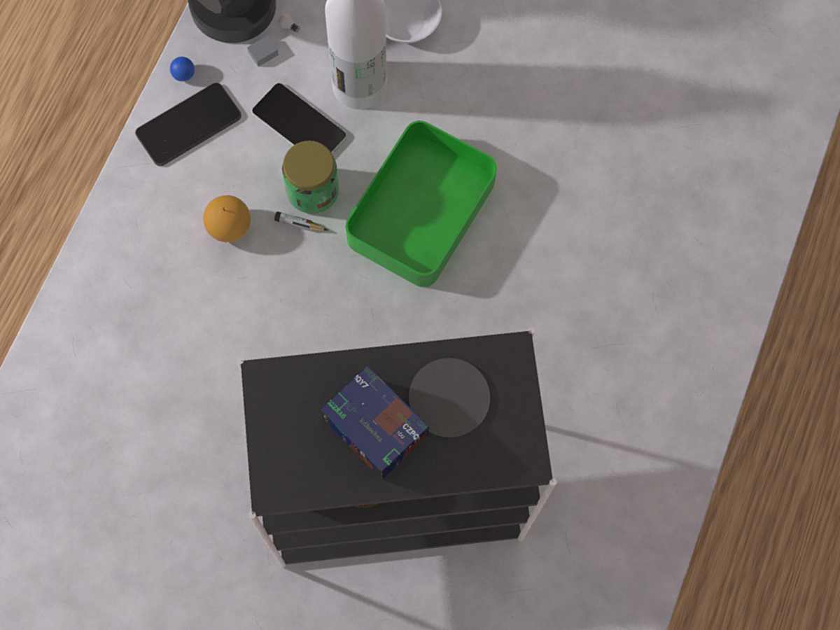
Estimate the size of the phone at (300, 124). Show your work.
Actual span ≈ 14.9 cm
Edges: (263, 96), (335, 151)
Span in the image = √((335 - 263)² + (151 - 96)²) = 91 px
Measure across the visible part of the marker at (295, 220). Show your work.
Actual span ≈ 8.6 cm
Edges: (274, 215), (328, 230)
Span in the image = √((328 - 274)² + (230 - 215)²) = 56 px
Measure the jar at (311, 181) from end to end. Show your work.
Actual span ≈ 11.4 cm
Edges: (303, 141), (318, 212)
Span in the image = √((318 - 303)² + (212 - 141)²) = 73 px
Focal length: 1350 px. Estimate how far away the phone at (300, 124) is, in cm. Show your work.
Depth = focal length · actual span / span in the image = 1350 · 14.9 / 91 = 221.0 cm
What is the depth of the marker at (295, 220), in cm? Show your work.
Depth = focal length · actual span / span in the image = 1350 · 8.6 / 56 = 207.3 cm
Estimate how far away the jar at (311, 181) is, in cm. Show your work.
Depth = focal length · actual span / span in the image = 1350 · 11.4 / 73 = 210.8 cm
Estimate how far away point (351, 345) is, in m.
2.049
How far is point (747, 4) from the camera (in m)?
2.240
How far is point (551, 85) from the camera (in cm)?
218.8
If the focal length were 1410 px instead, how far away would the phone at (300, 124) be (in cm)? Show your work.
Depth = focal length · actual span / span in the image = 1410 · 14.9 / 91 = 230.9 cm
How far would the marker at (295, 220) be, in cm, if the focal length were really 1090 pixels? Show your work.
Depth = focal length · actual span / span in the image = 1090 · 8.6 / 56 = 167.4 cm
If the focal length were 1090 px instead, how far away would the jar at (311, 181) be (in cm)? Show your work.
Depth = focal length · actual span / span in the image = 1090 · 11.4 / 73 = 170.2 cm
